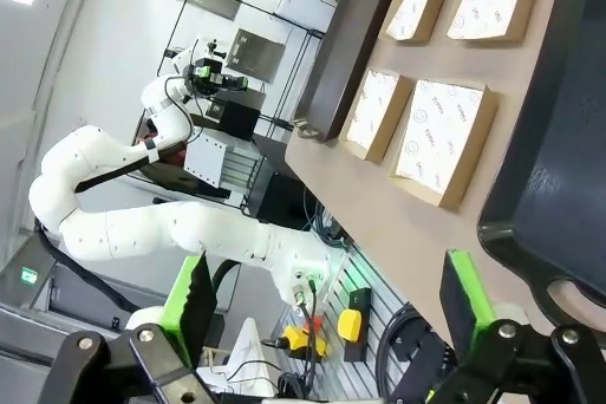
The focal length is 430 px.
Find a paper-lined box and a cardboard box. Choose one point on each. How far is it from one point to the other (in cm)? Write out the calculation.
Paper-lined box: at (493, 6), depth: about 49.6 cm
Cardboard box: at (450, 118), depth: about 49.8 cm
Difference in the image plane: about 15.8 cm
Depth difference = 49.8 - 49.6 = 0.2 cm
Straight-line distance = sqrt(difference in the image plane^2 + depth difference^2) = sqrt(15.8^2 + 0.2^2) = 15.8 cm
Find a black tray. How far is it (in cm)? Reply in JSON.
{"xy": [590, 204], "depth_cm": 29.6}
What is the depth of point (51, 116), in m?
3.850
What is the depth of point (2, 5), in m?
2.274
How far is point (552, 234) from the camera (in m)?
0.323
